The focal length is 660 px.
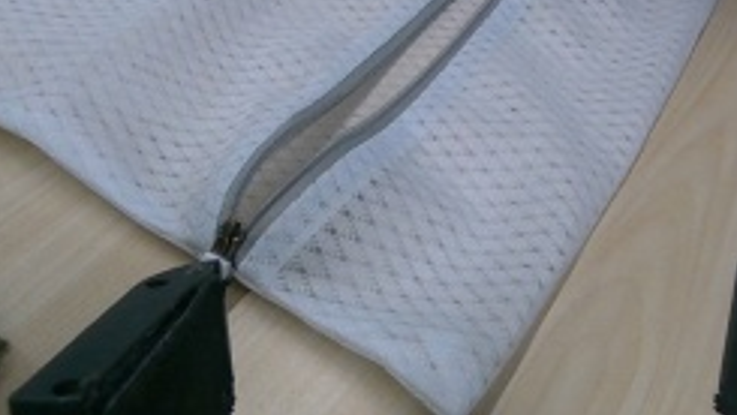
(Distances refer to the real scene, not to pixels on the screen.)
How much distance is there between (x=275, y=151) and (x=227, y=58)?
5.1cm

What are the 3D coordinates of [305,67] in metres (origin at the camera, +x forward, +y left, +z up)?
(0.237, 0.022, 0.049)

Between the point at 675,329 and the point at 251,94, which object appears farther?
the point at 251,94

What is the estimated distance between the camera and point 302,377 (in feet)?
0.55

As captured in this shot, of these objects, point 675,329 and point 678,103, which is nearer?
point 675,329

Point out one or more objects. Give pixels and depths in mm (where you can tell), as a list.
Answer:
- slider [227, 248]
- white mesh laundry bag [163, 25]
- grey zipper [383, 115]: 221 mm

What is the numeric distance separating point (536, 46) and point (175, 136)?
0.444 feet

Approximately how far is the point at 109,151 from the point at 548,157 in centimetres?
13.8

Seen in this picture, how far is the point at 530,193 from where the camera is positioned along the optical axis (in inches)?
7.96

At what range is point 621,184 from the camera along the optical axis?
210 mm

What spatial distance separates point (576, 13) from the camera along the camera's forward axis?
0.26 meters

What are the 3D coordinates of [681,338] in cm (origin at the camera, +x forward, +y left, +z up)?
(17.6, -8.9, -3.7)

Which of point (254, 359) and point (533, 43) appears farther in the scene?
point (533, 43)

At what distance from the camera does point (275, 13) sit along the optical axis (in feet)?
0.84

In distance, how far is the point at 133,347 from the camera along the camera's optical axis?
75mm

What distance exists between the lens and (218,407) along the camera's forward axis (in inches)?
3.72

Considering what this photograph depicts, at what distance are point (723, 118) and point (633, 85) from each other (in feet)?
0.11

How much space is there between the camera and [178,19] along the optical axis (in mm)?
246
